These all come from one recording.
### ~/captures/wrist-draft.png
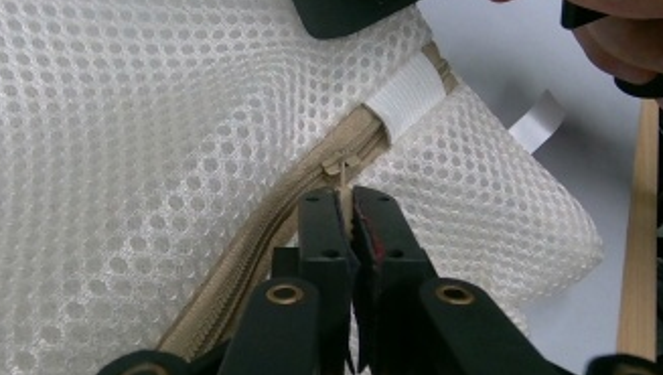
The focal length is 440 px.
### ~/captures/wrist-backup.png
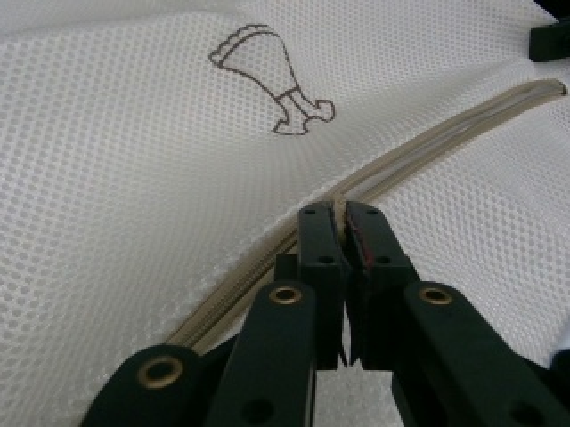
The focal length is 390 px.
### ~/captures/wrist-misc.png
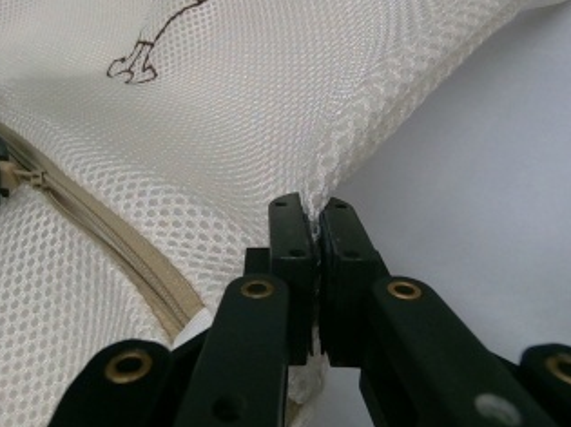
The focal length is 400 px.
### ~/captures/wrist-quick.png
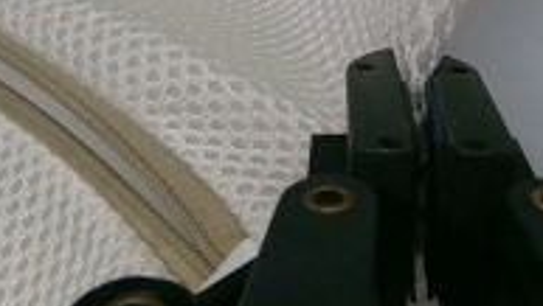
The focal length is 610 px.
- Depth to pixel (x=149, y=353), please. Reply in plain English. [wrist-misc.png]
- In camera coordinates, pixel (x=149, y=353) has a depth of 2.3 inches.
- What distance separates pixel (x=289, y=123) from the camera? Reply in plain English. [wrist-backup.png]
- From where the picture was taken, pixel (x=289, y=123) is about 8.7 inches away.
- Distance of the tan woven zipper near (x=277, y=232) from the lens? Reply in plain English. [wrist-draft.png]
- The z-distance from the camera to the tan woven zipper near (x=277, y=232) is 4.8 inches.
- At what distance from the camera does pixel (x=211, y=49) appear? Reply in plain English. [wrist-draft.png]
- Pixel (x=211, y=49) lies at roughly 5.9 inches from the camera.
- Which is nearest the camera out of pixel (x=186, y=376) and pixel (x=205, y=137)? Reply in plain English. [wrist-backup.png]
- Of pixel (x=186, y=376) and pixel (x=205, y=137), the lower depth value goes to pixel (x=186, y=376).
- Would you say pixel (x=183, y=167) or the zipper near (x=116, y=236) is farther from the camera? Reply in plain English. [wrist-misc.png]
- Between the zipper near (x=116, y=236) and pixel (x=183, y=167), the one that lies farther from the camera is pixel (x=183, y=167).
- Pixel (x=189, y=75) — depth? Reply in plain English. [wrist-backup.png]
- The estimated depth of pixel (x=189, y=75) from the camera is 8.2 inches.
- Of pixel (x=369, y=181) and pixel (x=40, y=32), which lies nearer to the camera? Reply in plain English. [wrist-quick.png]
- The nearer to the camera, of pixel (x=369, y=181) and pixel (x=40, y=32), is pixel (x=369, y=181).
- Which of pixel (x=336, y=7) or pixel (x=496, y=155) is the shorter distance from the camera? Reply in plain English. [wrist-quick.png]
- Of pixel (x=336, y=7) and pixel (x=496, y=155), nearest the camera position is pixel (x=496, y=155).
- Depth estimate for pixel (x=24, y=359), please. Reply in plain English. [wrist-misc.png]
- From where the picture was taken, pixel (x=24, y=359) is about 4.5 inches away.
